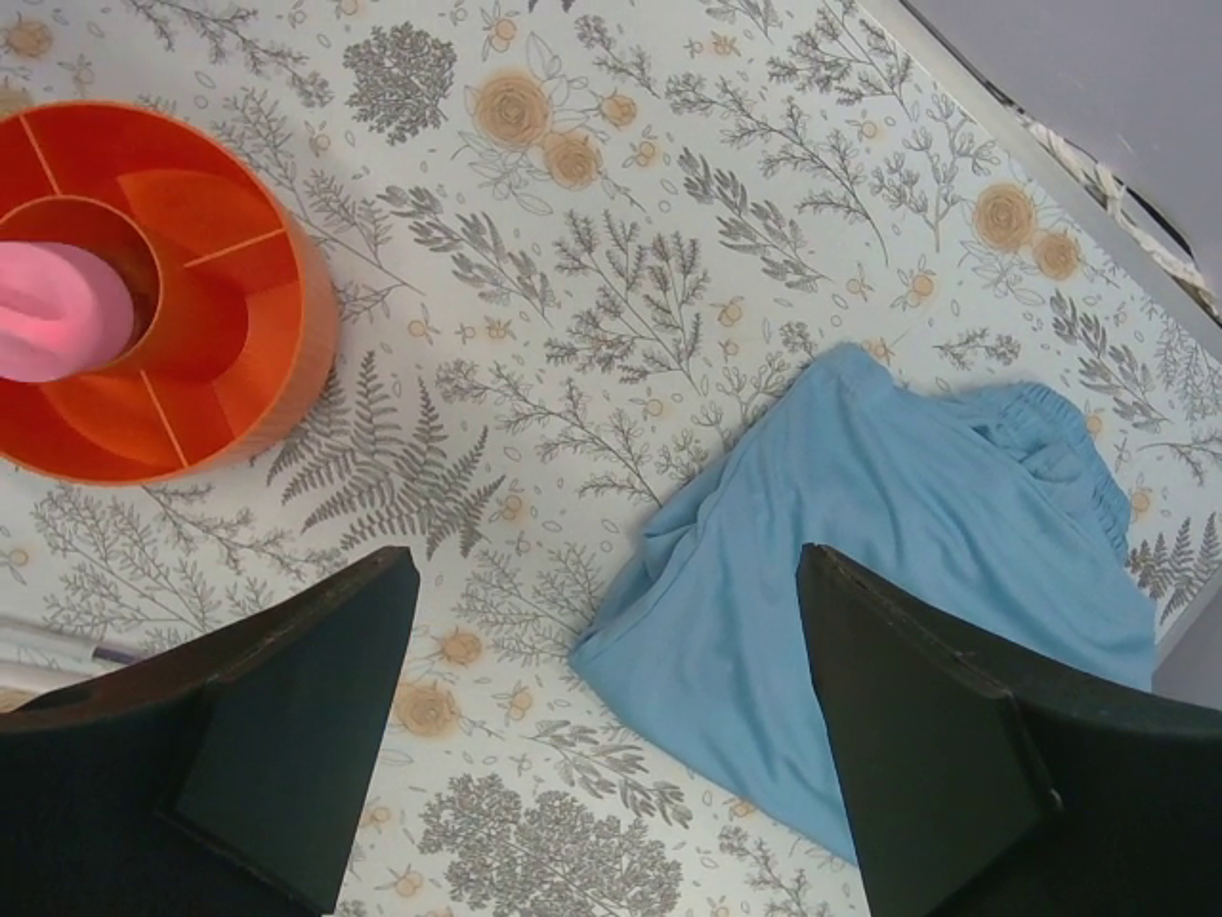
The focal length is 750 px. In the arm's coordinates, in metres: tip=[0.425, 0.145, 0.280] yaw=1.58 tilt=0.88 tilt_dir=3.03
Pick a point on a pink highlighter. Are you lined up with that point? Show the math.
Pink highlighter: pixel (65, 304)
Spot straight below the gripper: (546, 501)
Error right in the image ≈ -0.160 m
Error up in the image ≈ 0.071 m
Image right, in the arm's axes = (cos(yaw), sin(yaw)) = (cos(1.58), sin(1.58)) = (-0.009, 1.000)
Image up, in the arm's axes = (-sin(yaw), cos(yaw)) = (-1.000, -0.009)
Move = error right × image right + error up × image up = -0.160 × (-0.009, 1.000) + 0.071 × (-1.000, -0.009) = (-0.070, -0.161) m
New position = tip + move = (0.425, 0.145) + (-0.070, -0.161) = (0.355, -0.016) m
Length of the move = √((-0.070)² + (-0.161)²) = 0.176 m
Lined up (within 0.02 m)? 0.176 ≥ 0.02, so no
